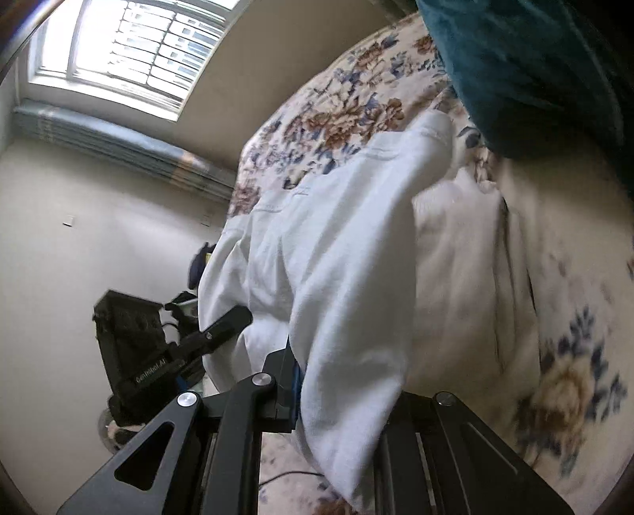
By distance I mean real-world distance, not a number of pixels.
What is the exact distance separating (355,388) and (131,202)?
6.511 feet

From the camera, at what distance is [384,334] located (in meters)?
0.070

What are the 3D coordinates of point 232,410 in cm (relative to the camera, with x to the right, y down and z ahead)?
(-2.7, 4.3, 6.3)

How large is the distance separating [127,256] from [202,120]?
3.403ft

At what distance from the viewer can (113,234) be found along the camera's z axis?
1.272 meters

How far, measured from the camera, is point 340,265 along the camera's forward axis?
7.4 cm

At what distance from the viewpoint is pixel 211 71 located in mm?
782

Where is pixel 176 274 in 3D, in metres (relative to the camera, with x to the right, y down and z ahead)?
(-1.041, 0.032, 1.570)

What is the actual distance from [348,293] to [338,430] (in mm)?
43

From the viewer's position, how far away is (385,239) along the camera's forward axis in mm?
70

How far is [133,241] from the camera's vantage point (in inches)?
53.93

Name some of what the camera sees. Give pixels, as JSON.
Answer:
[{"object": "bright window", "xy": [131, 52]}, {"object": "plain wall", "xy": [79, 246]}]

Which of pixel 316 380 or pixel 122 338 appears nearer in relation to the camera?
pixel 316 380

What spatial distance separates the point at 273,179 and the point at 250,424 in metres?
0.692

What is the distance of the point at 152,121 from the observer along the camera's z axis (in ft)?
3.492

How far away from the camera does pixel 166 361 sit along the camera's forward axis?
0.452ft

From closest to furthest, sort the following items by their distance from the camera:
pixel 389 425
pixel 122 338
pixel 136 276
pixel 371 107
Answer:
pixel 389 425 < pixel 122 338 < pixel 371 107 < pixel 136 276

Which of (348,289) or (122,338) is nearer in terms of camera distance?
(348,289)
